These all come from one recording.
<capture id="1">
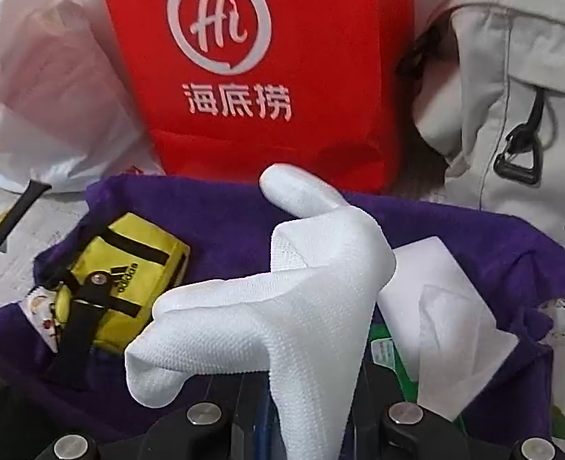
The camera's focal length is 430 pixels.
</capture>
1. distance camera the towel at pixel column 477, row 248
10.4 inches.
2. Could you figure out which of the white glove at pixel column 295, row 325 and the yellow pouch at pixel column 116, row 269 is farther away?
The yellow pouch.
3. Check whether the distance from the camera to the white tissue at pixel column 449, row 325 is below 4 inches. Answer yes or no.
No.
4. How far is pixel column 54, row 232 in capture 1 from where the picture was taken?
15.1 inches.
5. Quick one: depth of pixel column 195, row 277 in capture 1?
12.2 inches.
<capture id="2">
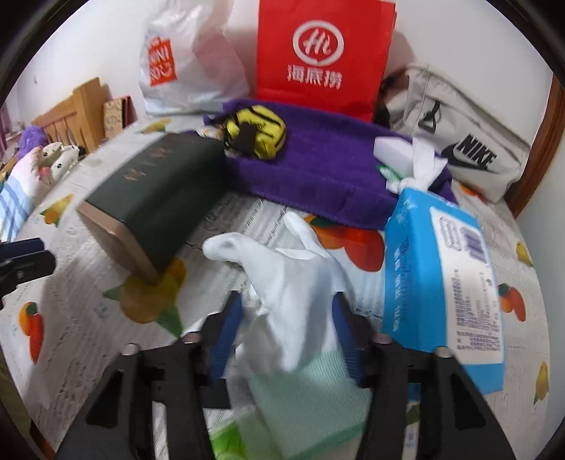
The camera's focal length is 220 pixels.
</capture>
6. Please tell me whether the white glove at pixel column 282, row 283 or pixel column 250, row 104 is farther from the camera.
Pixel column 250, row 104.
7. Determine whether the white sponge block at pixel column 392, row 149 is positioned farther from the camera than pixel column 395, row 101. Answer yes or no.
No.
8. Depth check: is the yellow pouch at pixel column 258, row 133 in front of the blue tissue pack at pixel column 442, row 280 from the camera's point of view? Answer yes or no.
No.
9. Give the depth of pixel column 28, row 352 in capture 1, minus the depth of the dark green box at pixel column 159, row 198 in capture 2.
5.4 inches.
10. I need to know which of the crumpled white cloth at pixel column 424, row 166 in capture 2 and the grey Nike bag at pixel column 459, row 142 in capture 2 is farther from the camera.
The grey Nike bag.
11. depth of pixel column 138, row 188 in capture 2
4.7 inches.
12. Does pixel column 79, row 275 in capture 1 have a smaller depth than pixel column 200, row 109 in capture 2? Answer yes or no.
Yes.
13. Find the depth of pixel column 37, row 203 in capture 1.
16.5 inches.
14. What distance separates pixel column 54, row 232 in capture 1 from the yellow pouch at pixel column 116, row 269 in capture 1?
5.7 inches.
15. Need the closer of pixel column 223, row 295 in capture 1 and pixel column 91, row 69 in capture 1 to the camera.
Pixel column 223, row 295 in capture 1.
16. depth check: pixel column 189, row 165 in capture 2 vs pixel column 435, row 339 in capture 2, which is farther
Pixel column 189, row 165 in capture 2.
